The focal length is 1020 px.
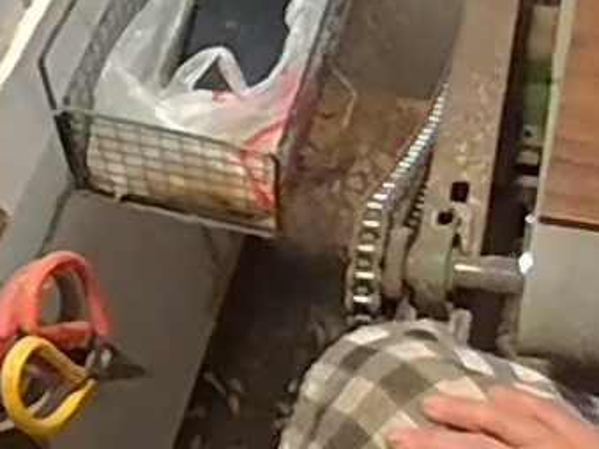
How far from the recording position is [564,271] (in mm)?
693

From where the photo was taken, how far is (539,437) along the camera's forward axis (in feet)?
1.782

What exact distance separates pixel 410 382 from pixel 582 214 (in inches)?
7.47

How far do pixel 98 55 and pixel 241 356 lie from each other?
0.884 meters

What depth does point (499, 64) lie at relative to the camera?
0.900m

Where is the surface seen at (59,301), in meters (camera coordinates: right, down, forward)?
(-0.143, 0.046, 0.653)

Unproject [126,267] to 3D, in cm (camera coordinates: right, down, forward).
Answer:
(-20.7, 5.2, 129.5)

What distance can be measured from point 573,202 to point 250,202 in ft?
0.742

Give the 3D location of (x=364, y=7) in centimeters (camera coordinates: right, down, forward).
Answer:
(11.8, -39.1, 183.2)

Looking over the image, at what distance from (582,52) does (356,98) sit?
943mm

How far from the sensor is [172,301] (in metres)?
1.325

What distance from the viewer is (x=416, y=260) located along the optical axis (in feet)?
2.464

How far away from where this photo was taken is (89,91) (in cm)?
64.3

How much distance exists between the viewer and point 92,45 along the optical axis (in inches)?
25.45

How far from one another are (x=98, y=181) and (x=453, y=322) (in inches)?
11.14

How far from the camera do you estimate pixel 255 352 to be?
59.11 inches

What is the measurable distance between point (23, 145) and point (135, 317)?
0.710m

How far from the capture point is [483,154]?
2.783 feet
